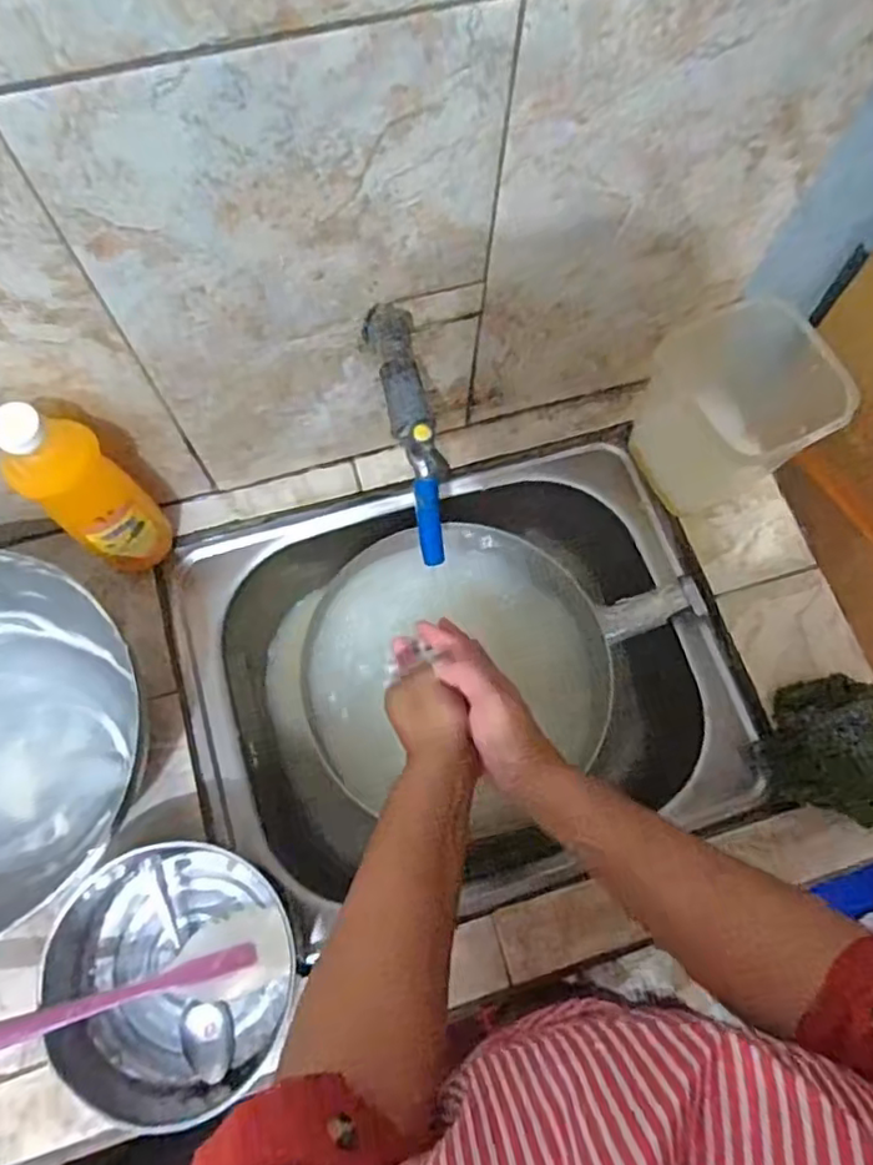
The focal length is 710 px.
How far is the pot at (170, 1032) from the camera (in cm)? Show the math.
Edge pixels: (171, 841), (171, 1131)
Real size ≈ 22.6 cm
Size in the image = 1131 − 841 = 290 px
Distance from the camera = focal length × real size / size in the image = 710 × 22.6 / 290 = 55.3 cm
